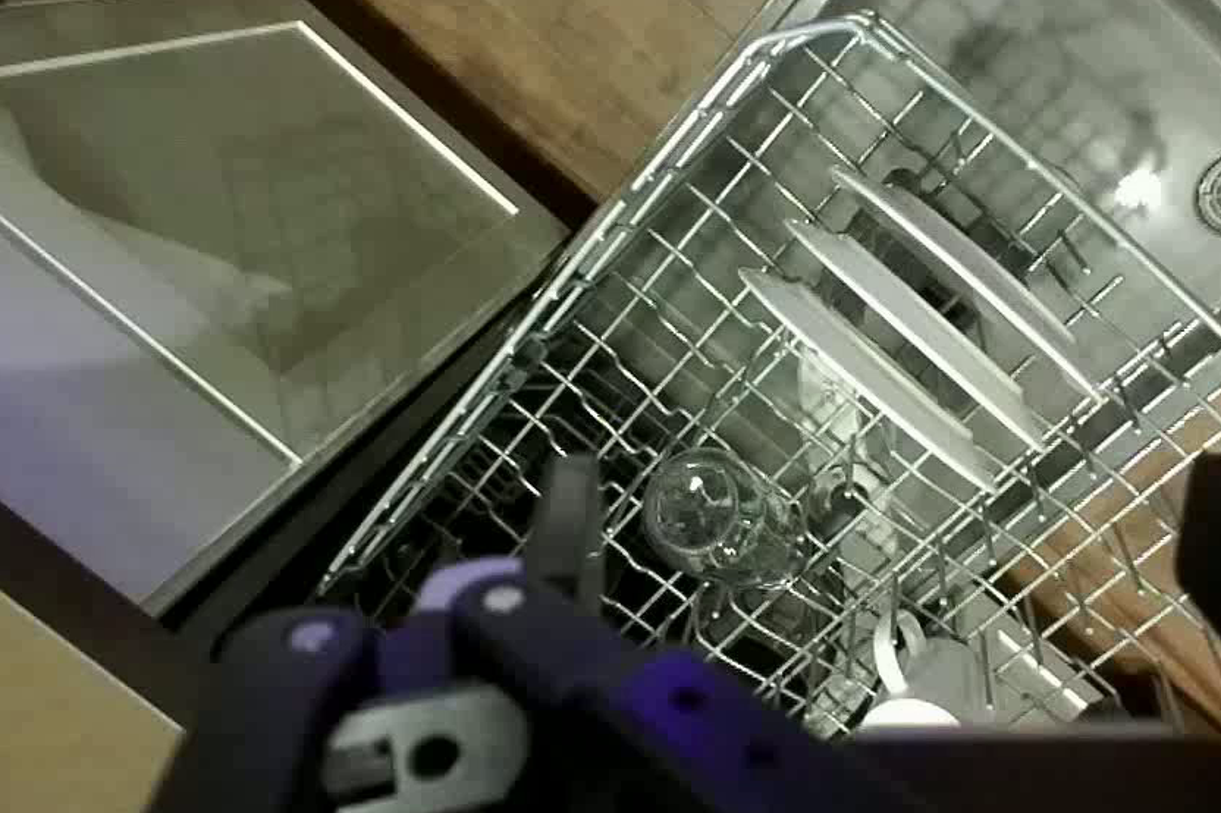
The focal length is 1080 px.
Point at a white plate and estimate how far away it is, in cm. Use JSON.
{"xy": [870, 373], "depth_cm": 55.4}
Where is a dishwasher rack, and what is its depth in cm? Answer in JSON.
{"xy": [649, 366], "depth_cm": 78.1}
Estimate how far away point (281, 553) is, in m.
0.710
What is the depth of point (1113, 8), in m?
0.958
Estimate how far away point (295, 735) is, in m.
0.093
